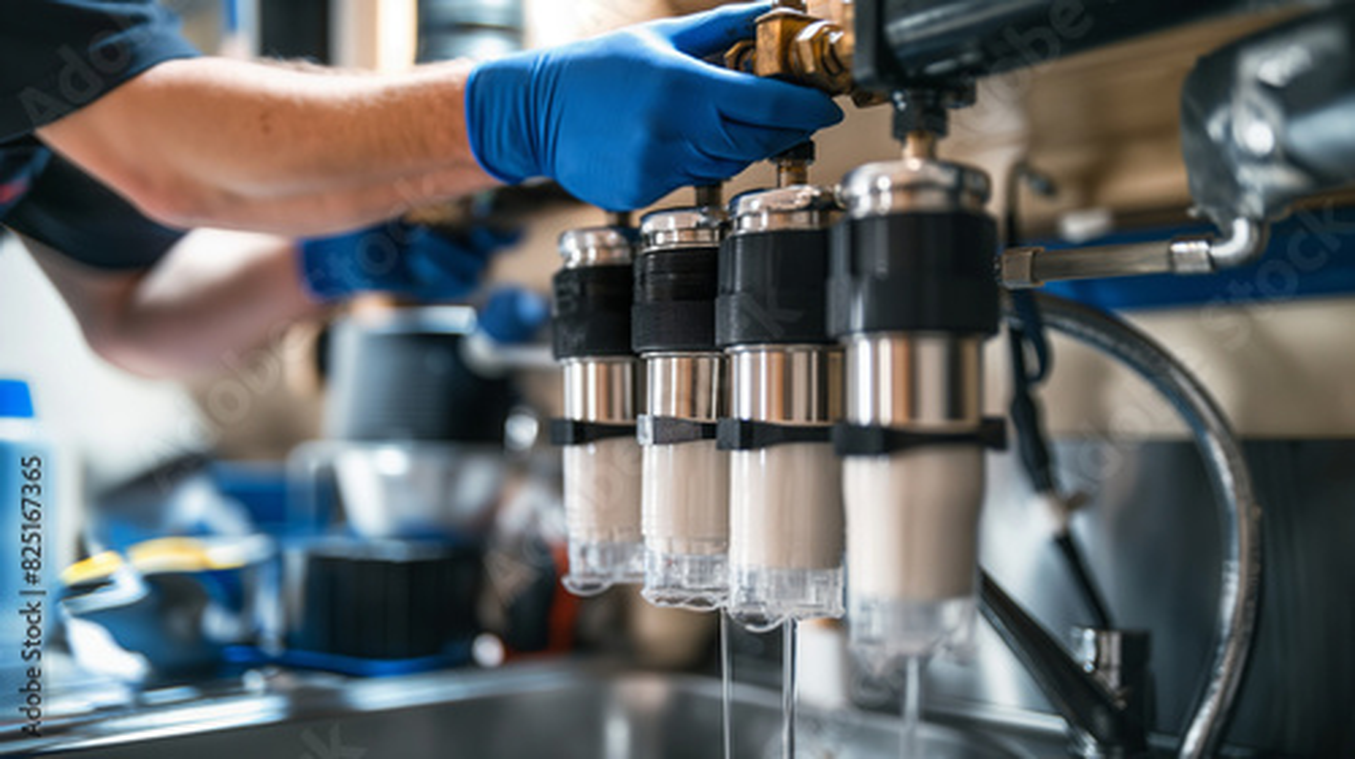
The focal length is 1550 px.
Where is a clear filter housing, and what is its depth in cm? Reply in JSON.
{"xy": [911, 402], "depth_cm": 75.4}
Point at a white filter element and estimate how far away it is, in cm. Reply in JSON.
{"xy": [911, 551], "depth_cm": 74.9}
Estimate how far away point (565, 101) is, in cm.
99.1
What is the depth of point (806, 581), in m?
0.819
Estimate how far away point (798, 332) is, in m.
0.811
